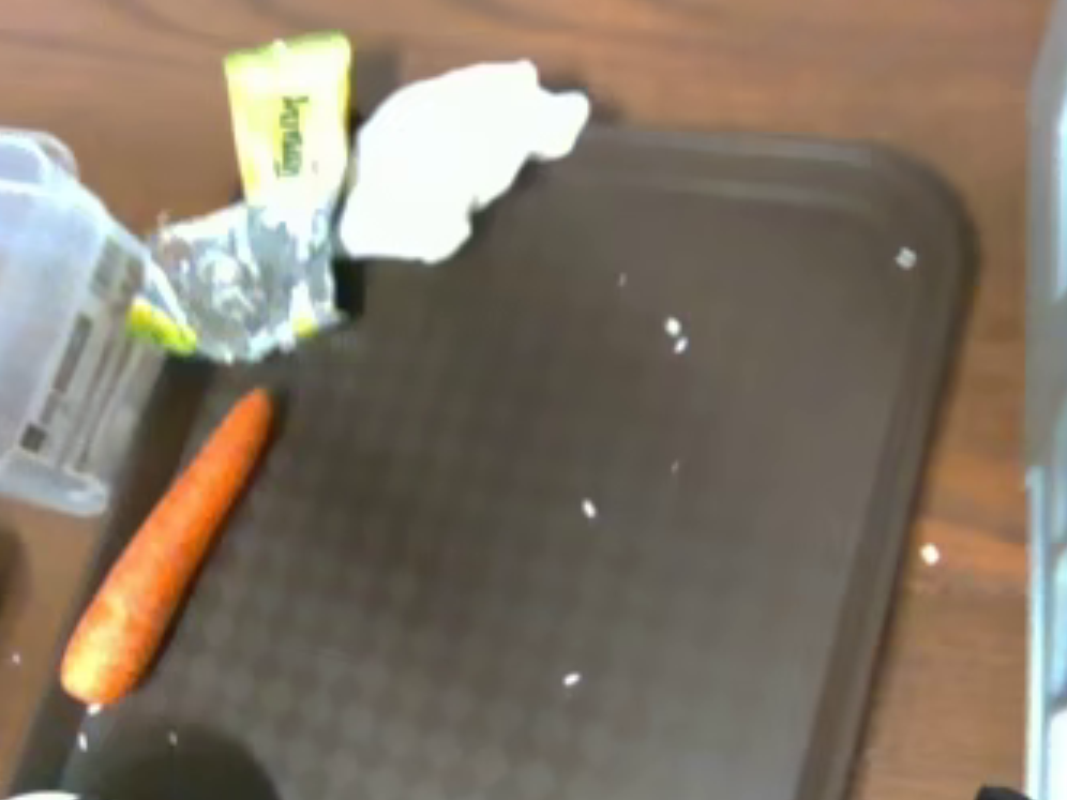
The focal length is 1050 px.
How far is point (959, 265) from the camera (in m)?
0.356
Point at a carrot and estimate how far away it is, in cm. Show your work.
Pixel: (117, 637)
Edges: (84, 698), (248, 392)
Size in the image = sqrt((248 - 84)^2 + (698 - 392)^2) = 347 px
True size ≈ 13.2 cm
Depth = focal length * true size / size in the image = 1050 * 13.2 / 347 = 39.9 cm
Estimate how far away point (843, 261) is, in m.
0.369
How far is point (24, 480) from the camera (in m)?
0.398
